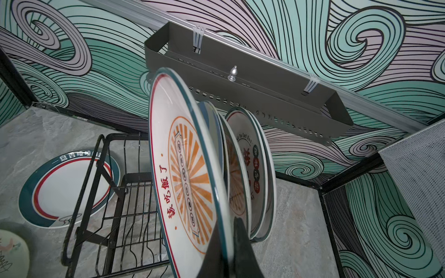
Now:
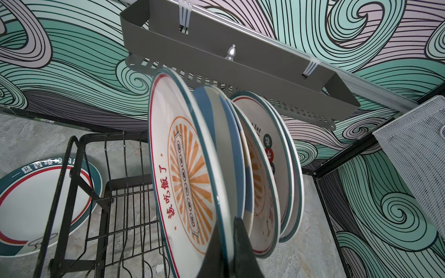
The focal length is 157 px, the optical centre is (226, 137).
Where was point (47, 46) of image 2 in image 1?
[88, 59]
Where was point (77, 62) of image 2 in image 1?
[110, 73]
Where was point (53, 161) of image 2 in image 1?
[83, 153]
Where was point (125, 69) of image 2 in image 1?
[146, 79]
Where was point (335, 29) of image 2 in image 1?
[335, 52]
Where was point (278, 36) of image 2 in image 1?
[281, 57]
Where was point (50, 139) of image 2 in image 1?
[83, 134]
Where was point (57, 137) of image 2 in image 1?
[88, 133]
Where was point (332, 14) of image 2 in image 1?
[332, 38]
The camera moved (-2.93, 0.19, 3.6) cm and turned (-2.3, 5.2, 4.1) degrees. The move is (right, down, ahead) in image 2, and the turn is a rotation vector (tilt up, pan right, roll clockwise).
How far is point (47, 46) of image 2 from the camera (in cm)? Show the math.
Match in image 1: (88, 59)
Lens distortion: small, but non-square pixels can throw off triangulation
Depth by eye ≈ 34.7 cm
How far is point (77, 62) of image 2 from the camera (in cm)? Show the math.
Match in image 1: (110, 73)
Lens distortion: small, but non-square pixels can throw off triangulation
Depth by eye ≈ 37.4 cm
